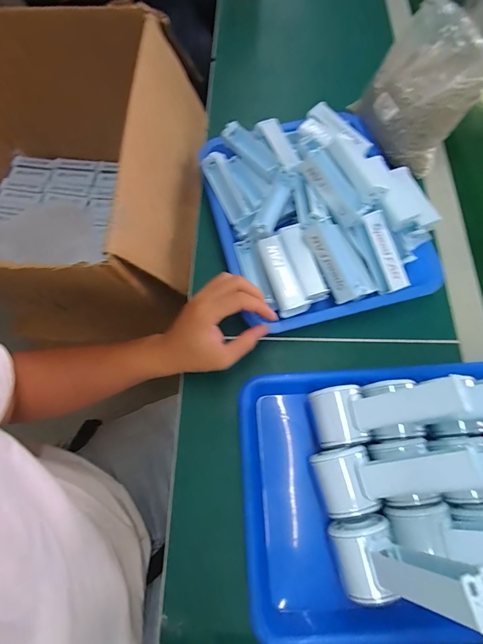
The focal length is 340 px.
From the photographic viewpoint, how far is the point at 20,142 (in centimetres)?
78.4

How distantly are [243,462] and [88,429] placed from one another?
1.019 ft

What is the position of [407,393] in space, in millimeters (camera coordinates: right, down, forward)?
(155, 66, 316)

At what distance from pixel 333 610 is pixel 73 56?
900mm

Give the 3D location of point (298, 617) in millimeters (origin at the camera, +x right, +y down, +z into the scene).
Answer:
(54, 281, 321)

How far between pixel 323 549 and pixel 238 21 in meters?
0.929

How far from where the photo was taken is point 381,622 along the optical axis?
1.020 ft

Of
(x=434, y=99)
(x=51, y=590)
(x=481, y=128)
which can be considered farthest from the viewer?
(x=481, y=128)

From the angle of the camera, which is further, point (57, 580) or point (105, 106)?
point (105, 106)

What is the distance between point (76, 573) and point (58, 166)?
808 millimetres

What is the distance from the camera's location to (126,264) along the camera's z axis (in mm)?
381

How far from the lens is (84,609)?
271 millimetres

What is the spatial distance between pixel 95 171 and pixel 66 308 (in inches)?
14.53

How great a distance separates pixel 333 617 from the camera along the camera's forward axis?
318 mm

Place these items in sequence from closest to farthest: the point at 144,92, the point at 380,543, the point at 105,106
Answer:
the point at 380,543 → the point at 144,92 → the point at 105,106

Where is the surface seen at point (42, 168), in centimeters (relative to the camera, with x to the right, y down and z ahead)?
(-46.2, -35.6, 78.6)

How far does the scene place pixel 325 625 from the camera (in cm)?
31.4

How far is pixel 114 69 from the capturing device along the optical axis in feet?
2.145

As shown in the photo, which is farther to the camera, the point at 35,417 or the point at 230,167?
the point at 230,167

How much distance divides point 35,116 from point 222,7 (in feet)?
1.520

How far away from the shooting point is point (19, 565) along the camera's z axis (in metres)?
0.231

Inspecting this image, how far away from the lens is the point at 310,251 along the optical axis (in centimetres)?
42.4

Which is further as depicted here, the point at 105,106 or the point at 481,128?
the point at 105,106
